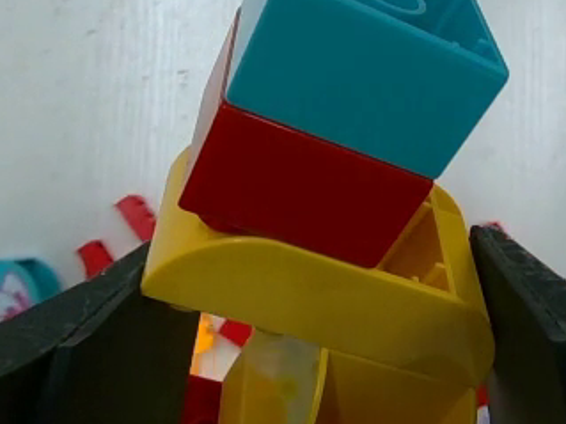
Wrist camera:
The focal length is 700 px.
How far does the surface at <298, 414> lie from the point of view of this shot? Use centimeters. 12.3
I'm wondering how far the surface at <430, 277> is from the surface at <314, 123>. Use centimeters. 4.2
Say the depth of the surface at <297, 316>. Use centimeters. 11.3
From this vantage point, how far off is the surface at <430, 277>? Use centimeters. 11.8
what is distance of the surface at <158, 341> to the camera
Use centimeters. 12.3
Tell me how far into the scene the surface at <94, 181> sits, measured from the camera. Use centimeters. 36.5
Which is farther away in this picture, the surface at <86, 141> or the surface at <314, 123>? surface at <86, 141>
